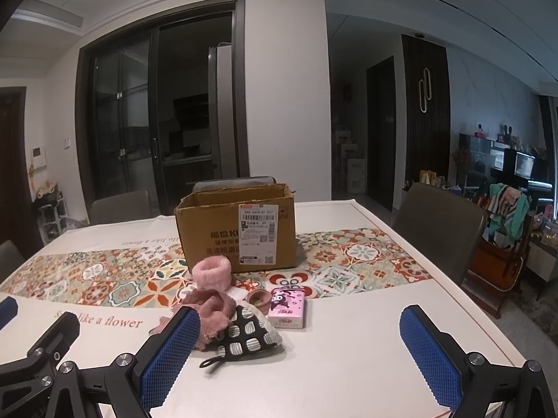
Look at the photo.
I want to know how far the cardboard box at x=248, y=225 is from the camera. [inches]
17.5 in
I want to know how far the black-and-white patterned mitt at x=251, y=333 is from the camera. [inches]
11.3 in
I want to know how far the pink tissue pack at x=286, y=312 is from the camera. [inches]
13.3 in
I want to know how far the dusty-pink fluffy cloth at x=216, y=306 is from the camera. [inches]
12.1 in
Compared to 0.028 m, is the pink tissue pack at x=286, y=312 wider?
Yes
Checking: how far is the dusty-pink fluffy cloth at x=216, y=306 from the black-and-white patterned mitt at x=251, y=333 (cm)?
6.3 cm
